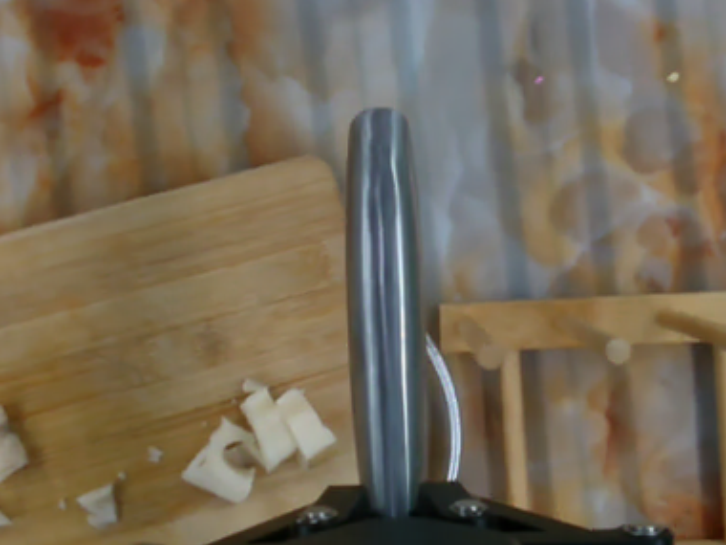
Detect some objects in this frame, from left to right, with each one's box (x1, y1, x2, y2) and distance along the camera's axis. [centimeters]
1. white food piece: [76, 484, 118, 528], 37.9 cm
2. white food piece: [182, 419, 256, 503], 36.9 cm
3. white food piece: [241, 388, 296, 472], 35.5 cm
4. white food piece: [277, 388, 336, 465], 35.5 cm

